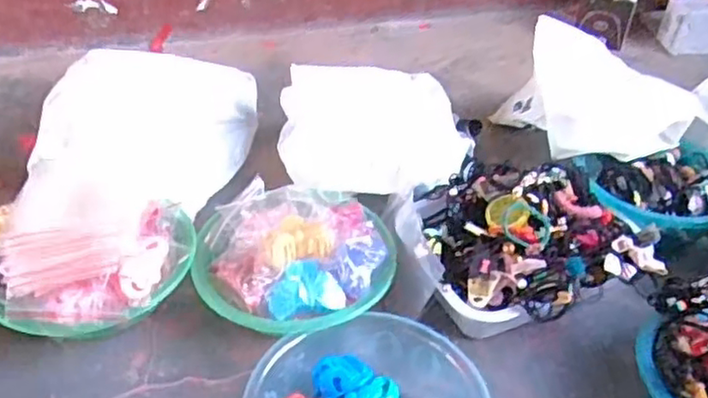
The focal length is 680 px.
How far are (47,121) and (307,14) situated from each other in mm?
658

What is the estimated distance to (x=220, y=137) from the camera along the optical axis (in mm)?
1056

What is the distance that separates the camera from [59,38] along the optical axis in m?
1.314

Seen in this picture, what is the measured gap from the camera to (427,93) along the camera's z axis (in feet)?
3.579

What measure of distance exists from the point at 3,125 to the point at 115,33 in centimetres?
31.6

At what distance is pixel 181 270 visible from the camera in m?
0.778

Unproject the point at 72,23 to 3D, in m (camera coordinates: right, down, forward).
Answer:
(-0.539, -0.337, 1.307)

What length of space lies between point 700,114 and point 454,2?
2.253ft

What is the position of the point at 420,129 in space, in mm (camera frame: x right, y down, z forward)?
(104, -109, 1064)

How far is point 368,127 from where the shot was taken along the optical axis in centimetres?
105.4

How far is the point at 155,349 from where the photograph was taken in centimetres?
78.1

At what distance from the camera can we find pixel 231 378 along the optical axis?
2.449 ft

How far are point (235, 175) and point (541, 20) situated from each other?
20.19 inches

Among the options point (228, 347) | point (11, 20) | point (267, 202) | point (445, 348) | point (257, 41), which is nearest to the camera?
point (445, 348)

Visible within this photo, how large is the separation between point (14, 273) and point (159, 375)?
18.6 cm

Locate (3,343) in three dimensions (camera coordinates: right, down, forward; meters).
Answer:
(-0.405, 0.168, 0.787)

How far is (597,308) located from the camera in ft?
2.757

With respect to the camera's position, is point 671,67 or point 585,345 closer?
point 585,345

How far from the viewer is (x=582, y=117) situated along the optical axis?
99.2 centimetres

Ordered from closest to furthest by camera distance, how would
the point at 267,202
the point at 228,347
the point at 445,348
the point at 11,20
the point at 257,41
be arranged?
the point at 445,348 → the point at 228,347 → the point at 267,202 → the point at 11,20 → the point at 257,41

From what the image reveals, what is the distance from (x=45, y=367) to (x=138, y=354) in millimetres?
98

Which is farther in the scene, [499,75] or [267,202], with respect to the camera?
[499,75]

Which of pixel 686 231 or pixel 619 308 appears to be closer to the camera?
pixel 619 308
